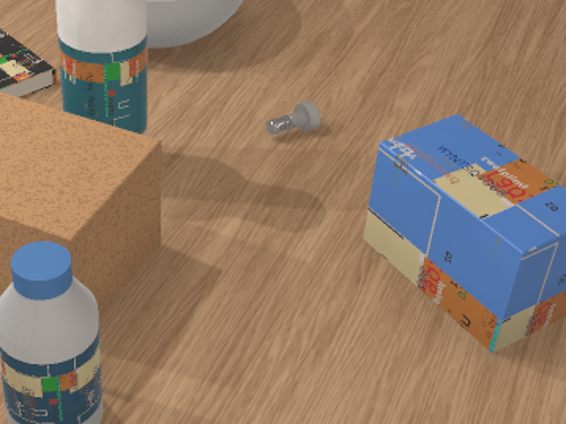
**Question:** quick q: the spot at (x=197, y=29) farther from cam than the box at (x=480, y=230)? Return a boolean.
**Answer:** true

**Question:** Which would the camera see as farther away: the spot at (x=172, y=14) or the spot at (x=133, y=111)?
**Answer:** spot at (x=172, y=14)

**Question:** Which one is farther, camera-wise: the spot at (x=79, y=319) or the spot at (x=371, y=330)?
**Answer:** spot at (x=371, y=330)

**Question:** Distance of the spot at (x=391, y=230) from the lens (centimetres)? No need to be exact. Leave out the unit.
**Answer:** 68

